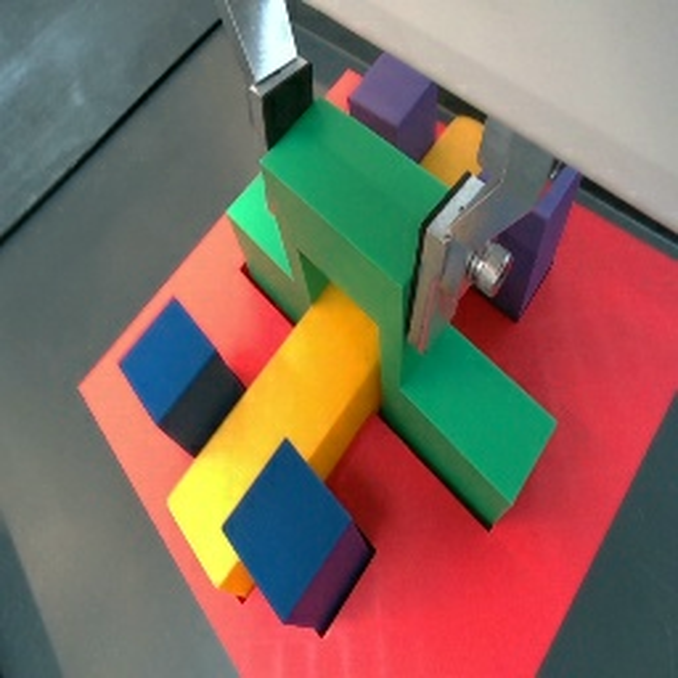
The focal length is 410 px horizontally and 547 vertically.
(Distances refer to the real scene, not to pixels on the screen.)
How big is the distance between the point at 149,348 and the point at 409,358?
101 millimetres

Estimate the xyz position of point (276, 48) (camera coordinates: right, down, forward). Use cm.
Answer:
(-1.8, -7.3, 13.8)

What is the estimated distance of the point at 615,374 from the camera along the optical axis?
178 millimetres

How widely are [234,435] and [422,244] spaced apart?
0.328ft

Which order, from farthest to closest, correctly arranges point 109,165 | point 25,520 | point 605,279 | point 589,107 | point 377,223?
point 109,165
point 25,520
point 605,279
point 377,223
point 589,107

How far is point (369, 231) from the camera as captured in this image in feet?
0.415

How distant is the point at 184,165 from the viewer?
0.360 m

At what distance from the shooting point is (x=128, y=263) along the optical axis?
33.2 cm

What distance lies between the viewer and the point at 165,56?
1.341 feet

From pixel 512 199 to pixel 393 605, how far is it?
0.408 feet

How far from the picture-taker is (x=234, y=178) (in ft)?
1.124

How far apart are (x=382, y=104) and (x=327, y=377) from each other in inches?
3.73

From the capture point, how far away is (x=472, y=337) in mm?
196

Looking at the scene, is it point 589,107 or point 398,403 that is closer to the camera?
point 589,107

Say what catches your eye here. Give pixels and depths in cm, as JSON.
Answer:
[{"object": "bar", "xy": [308, 414], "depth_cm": 16.8}, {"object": "board", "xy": [583, 345], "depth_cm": 18.5}]

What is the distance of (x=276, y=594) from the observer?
12.0cm

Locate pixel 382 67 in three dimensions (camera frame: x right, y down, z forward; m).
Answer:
(0.024, -0.096, 0.194)

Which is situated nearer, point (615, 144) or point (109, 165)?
point (615, 144)
